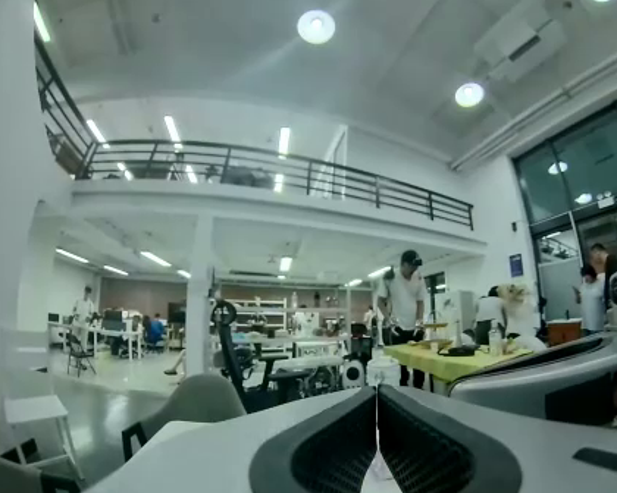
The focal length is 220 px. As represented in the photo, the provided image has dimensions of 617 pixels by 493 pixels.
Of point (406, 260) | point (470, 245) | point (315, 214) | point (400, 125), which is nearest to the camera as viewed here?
point (406, 260)

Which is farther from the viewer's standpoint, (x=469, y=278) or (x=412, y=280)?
(x=469, y=278)

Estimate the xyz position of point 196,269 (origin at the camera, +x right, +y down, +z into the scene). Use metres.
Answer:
(-1.420, 0.256, 2.796)

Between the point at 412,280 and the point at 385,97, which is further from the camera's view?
the point at 385,97

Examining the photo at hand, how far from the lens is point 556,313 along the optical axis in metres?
2.32

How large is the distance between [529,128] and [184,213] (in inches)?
252.24

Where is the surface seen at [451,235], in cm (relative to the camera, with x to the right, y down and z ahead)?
(276.0, -28.8, 376.7)

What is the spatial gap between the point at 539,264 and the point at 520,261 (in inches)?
16.78

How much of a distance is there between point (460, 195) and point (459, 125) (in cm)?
179.5

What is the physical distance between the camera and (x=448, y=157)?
4628 millimetres

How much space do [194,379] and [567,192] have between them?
568.1cm

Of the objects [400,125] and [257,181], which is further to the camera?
[400,125]

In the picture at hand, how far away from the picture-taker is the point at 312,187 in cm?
368.6

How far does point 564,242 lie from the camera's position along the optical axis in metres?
2.39

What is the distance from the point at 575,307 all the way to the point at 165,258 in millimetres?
8483

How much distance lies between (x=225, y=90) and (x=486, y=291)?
6677 mm

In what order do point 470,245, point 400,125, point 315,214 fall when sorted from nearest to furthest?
point 315,214 < point 470,245 < point 400,125

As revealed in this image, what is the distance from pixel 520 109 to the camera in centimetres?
302.7

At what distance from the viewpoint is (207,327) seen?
2.74 meters

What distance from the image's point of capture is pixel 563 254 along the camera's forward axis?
94.46 inches

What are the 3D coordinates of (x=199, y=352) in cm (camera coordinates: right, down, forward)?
(-137.5, 122.1, 249.7)

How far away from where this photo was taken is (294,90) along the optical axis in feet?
13.17

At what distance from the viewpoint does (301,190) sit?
3784 millimetres
